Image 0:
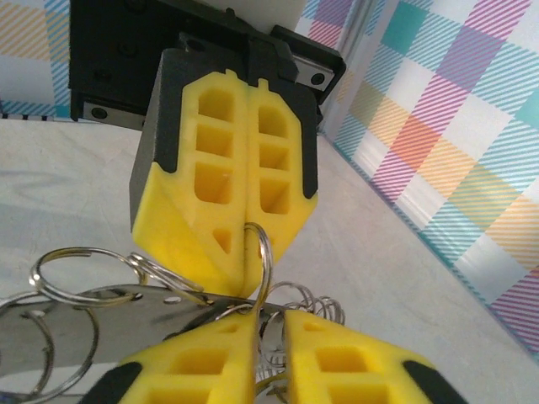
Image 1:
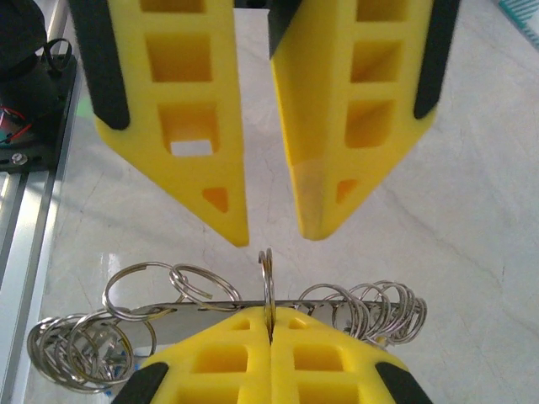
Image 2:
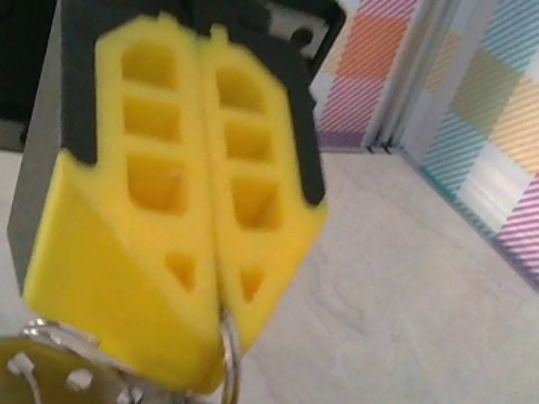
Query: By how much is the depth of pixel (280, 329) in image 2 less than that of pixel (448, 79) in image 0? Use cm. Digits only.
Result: 10.0
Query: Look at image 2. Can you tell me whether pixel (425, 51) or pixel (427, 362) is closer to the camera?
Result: pixel (427, 362)
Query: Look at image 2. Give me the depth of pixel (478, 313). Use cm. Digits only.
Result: 60.9
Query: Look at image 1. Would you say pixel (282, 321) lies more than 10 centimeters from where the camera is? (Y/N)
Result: N
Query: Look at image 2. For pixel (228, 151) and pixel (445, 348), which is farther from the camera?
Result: pixel (445, 348)
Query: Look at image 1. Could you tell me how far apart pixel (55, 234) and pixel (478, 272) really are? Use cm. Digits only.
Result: 43.0
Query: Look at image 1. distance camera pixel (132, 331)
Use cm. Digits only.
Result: 11.8
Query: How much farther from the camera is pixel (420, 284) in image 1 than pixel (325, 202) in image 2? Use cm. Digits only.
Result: 21.2
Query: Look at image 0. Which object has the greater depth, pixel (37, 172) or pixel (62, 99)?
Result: pixel (62, 99)
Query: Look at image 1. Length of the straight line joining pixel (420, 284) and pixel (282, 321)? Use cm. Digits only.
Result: 28.7
